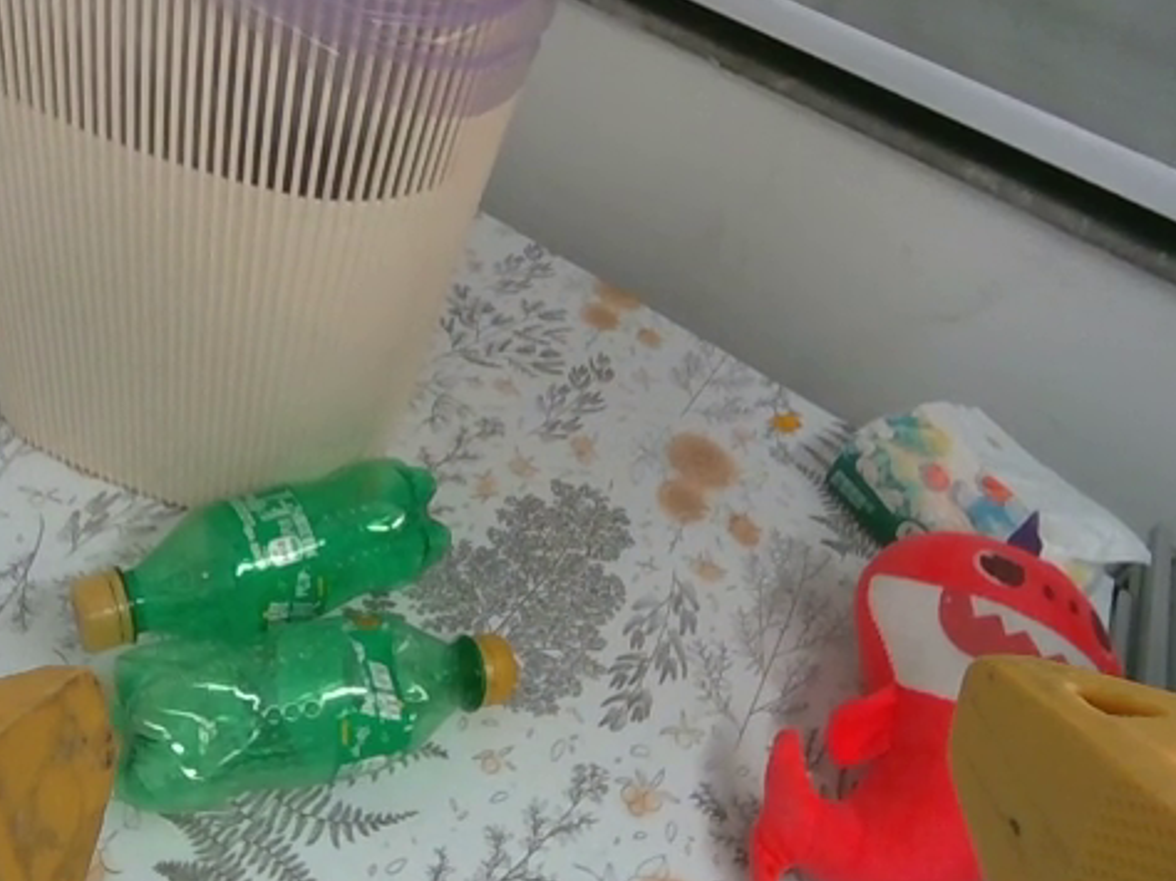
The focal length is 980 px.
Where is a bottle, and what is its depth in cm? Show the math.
Location: (219, 720)
Edge pixels: (302, 623), (325, 780)
Apparent size = sqrt((325 - 302)**2 + (780 - 623)**2) = 159 px
Physical size ~ 5.8 cm
Depth = focal length * physical size / apparent size = 980 * 5.8 / 159 = 35.7 cm
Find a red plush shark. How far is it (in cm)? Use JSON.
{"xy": [948, 601], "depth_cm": 44.2}
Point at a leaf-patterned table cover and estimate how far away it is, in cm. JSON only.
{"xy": [661, 557], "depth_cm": 53.3}
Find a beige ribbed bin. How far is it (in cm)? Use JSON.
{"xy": [227, 88], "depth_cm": 32.2}
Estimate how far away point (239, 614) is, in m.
0.396
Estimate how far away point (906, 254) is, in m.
0.745
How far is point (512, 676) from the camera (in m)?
0.416
